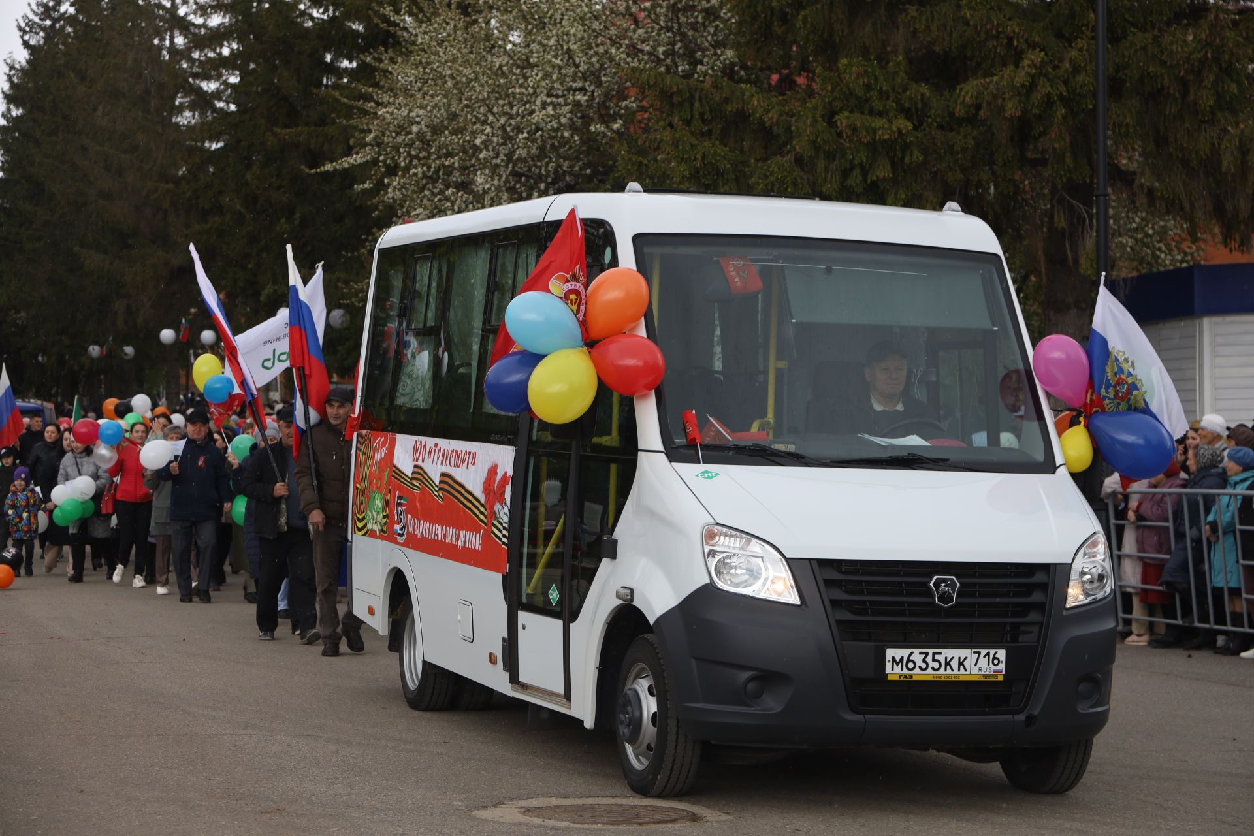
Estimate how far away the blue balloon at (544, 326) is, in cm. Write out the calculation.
Opposite edges: (504, 322), (579, 323)
True size ≈ 33.8 cm
Apparent size = sqrt((579 - 504)^2 + (323 - 322)^2) = 75 px
Focal length ≈ 1800 px
Distance = focal length * true size / apparent size = 1800 * 33.8 / 75 = 811.2 cm
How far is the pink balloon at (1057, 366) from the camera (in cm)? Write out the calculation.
Opposite edges: (1068, 336), (1068, 405)
True size ≈ 33.7 cm
Apparent size = 405 - 336 = 69 px
Distance = focal length * true size / apparent size = 1800 * 33.7 / 69 = 879.1 cm
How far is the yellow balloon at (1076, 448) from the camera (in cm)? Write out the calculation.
Opposite edges: (1072, 426), (1083, 471)
True size ≈ 22.6 cm
Apparent size = sqrt((1083 - 1072)^2 + (471 - 426)^2) = 46 px
Distance = focal length * true size / apparent size = 1800 * 22.6 / 46 = 884.3 cm
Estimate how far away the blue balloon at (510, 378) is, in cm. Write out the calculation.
Opposite edges: (522, 350), (505, 413)
True size ≈ 30.7 cm
Apparent size = sqrt((522 - 505)^2 + (413 - 350)^2) = 65 px
Distance = focal length * true size / apparent size = 1800 * 30.7 / 65 = 850.2 cm
